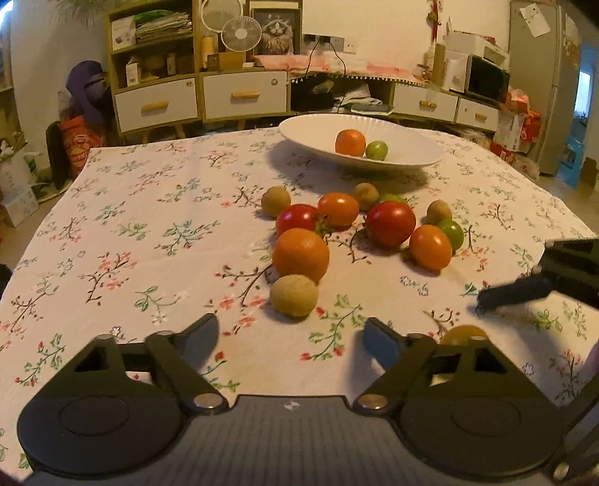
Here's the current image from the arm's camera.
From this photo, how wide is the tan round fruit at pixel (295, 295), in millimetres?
28 mm
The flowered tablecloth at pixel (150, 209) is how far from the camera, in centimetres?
25.1 cm
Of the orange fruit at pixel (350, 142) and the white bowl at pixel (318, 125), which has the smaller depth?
the orange fruit
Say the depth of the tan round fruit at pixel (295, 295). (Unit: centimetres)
15.5 cm
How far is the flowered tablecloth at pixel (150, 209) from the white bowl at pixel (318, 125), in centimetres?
26.3 cm
